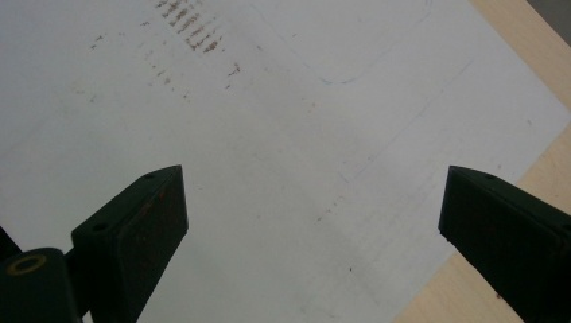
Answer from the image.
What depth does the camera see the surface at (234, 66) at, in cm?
28.9
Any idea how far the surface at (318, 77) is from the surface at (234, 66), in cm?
8.4
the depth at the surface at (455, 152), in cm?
30.6
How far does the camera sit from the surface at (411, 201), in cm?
29.2
